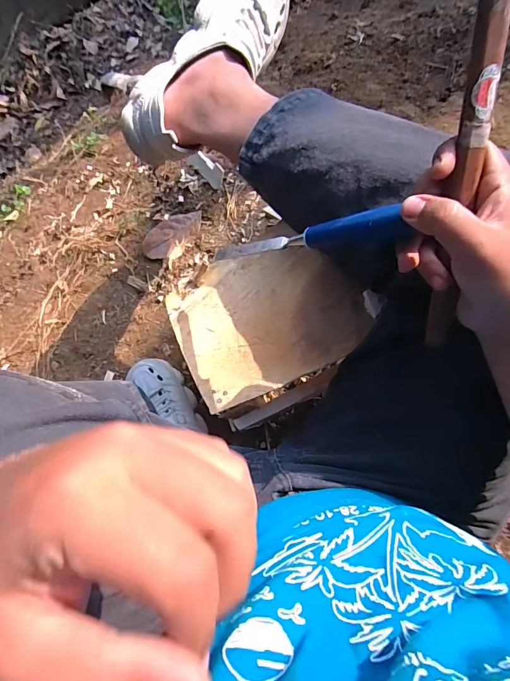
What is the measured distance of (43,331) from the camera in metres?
0.775

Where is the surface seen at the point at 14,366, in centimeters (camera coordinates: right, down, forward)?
(-47.7, 5.2, 76.9)

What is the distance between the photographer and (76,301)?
2.578 feet

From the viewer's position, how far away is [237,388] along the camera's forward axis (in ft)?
1.467

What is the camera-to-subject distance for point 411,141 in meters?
0.355

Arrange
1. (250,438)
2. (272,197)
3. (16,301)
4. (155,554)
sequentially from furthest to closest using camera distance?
1. (16,301)
2. (250,438)
3. (272,197)
4. (155,554)

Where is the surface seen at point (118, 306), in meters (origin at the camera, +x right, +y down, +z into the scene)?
(-0.263, -0.065, 0.750)

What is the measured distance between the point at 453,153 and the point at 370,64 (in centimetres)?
66.2

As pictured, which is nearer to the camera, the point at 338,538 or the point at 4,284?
the point at 338,538

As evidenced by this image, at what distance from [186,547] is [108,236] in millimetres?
796

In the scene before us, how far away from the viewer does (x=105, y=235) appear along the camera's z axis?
80.8 cm

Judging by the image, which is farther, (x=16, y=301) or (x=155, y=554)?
(x=16, y=301)

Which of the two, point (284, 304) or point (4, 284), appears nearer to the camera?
point (284, 304)

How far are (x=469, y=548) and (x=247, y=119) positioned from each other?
1.479 ft

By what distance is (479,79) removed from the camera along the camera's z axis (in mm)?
247

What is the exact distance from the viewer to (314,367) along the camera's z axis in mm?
434

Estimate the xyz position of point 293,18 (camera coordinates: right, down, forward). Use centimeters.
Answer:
(12.6, -104.7, 126.2)

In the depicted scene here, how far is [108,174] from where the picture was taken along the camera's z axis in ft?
3.401

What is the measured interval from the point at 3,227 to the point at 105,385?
1.031m

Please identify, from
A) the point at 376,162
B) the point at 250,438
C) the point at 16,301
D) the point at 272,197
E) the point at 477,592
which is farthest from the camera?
the point at 16,301

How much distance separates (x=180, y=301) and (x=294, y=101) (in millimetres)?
253

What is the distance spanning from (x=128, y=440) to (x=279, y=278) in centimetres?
33.5

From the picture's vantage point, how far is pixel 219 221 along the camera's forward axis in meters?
0.736
